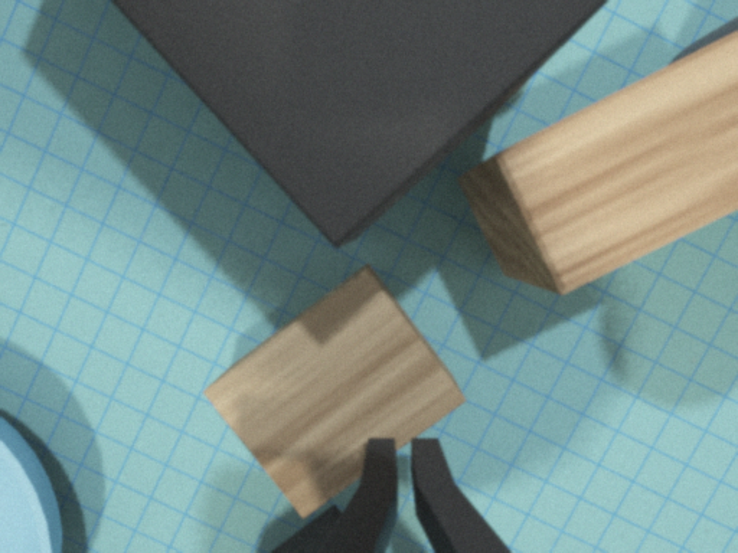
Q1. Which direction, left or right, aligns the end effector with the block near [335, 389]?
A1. For the block near [335, 389], it's left.

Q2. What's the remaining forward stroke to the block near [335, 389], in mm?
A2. 12 millimeters along the approach axis.

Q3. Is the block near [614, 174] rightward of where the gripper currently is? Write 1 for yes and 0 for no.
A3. 1

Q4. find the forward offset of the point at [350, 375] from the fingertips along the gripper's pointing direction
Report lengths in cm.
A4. 1.4 centimeters from the fingertips.

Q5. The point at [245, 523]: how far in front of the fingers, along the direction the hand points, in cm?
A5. About 2.5 centimeters along the axis.

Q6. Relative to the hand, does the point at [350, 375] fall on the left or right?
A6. Looks like left.

